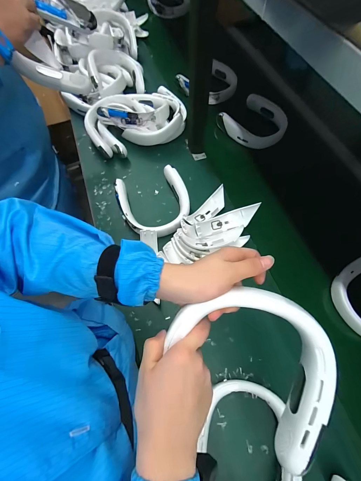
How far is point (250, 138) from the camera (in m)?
0.780
